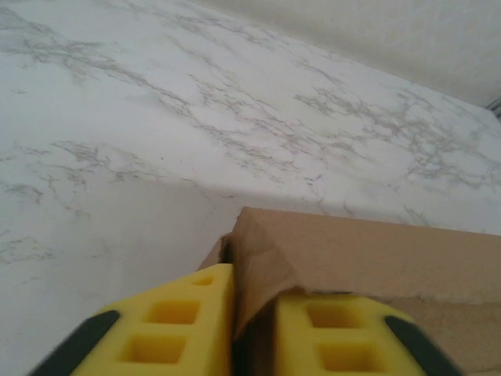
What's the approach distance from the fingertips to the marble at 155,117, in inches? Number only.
10.0
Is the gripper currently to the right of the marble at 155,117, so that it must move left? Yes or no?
yes
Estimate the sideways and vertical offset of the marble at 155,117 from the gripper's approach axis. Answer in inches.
4.2 left; 1.0 down
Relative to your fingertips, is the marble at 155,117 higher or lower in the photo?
higher
